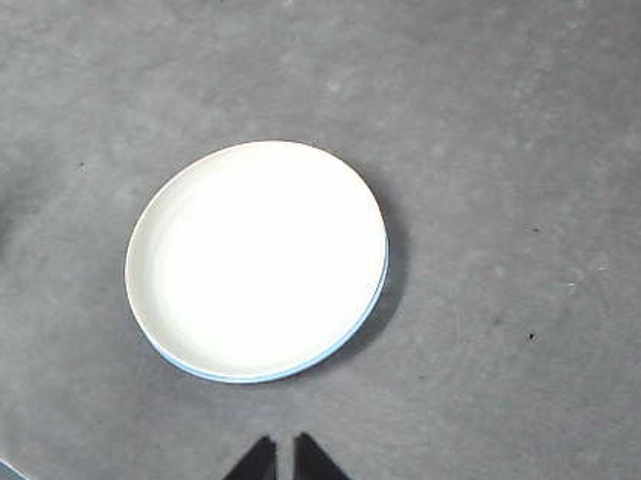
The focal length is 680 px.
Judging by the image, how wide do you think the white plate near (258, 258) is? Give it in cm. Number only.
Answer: 20.2
